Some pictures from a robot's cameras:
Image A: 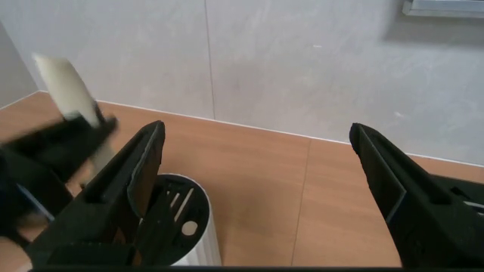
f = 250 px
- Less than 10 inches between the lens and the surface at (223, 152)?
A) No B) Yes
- A
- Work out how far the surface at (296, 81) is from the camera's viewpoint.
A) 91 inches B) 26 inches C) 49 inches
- B
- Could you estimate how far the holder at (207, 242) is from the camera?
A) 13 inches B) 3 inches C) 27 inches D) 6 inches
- A
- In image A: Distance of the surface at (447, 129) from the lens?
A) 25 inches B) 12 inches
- A
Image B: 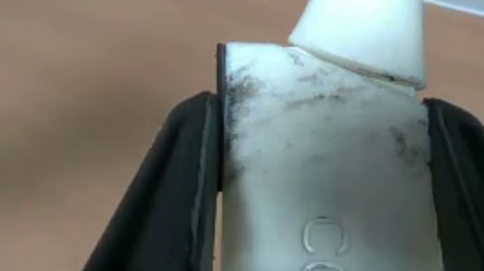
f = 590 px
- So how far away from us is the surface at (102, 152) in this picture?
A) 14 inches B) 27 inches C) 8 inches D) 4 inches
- B
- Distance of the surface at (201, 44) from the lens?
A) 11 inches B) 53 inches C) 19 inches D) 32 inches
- D
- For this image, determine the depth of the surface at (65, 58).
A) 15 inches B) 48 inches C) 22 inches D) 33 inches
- D
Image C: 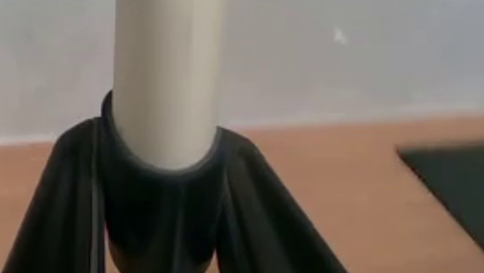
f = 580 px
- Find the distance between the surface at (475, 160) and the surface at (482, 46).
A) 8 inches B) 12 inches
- A
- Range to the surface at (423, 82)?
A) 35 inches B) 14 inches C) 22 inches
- A
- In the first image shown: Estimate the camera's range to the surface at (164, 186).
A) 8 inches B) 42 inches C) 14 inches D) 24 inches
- C
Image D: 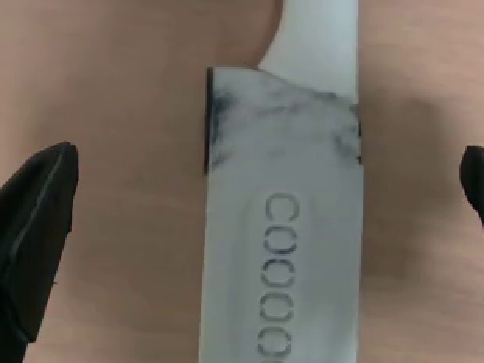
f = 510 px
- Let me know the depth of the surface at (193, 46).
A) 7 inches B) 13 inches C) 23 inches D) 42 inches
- A
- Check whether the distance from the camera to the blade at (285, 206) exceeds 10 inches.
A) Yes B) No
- B
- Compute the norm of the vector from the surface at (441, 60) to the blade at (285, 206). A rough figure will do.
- 3 inches.
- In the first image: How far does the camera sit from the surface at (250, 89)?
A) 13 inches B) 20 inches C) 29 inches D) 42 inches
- C
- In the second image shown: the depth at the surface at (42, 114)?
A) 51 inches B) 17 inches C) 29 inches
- C
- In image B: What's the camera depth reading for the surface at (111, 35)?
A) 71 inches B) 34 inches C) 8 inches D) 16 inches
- B
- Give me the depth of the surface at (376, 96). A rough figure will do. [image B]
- 5 inches.
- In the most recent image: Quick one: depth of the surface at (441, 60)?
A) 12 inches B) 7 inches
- B
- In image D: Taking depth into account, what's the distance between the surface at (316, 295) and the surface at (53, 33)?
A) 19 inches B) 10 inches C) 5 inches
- C
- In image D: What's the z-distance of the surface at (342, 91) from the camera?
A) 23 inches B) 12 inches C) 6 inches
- C
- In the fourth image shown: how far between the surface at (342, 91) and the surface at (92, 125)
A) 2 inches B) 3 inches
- B
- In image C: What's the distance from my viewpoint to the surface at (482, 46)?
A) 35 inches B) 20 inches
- A
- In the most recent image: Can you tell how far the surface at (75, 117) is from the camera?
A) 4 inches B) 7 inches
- B
